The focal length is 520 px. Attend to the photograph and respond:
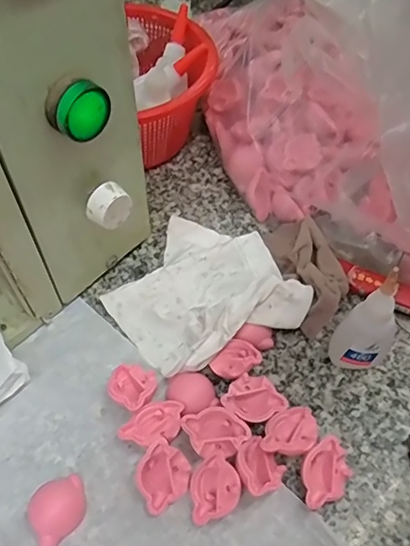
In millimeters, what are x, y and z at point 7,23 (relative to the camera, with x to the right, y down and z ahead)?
(-78, -98, 211)

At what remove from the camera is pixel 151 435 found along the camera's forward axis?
289mm

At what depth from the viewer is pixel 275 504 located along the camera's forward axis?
11.13 inches

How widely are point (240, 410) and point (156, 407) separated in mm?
49

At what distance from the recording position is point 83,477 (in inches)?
11.39

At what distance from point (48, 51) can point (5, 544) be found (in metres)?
0.24

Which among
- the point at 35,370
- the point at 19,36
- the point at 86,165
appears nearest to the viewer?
the point at 19,36

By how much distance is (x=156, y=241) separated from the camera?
39.1cm

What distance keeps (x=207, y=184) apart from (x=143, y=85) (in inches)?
3.60

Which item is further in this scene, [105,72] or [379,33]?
[379,33]

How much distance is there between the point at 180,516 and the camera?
278 mm

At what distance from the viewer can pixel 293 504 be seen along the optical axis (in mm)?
282

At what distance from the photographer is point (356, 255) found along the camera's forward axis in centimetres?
37.2

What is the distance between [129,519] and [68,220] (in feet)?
0.56

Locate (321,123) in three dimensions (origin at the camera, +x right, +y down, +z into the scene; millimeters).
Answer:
(91, -117, 416)

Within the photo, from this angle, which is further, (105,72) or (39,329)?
(39,329)

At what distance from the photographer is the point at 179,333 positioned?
33.9cm

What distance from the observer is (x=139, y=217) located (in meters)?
0.36

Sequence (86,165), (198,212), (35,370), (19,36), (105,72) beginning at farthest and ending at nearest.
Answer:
(198,212) > (35,370) > (86,165) > (105,72) > (19,36)

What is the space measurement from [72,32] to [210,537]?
255 millimetres

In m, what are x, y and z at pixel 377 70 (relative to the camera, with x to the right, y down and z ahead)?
(0.101, -0.119, 0.314)

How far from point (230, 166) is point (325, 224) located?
8.7 centimetres

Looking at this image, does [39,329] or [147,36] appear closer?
[39,329]
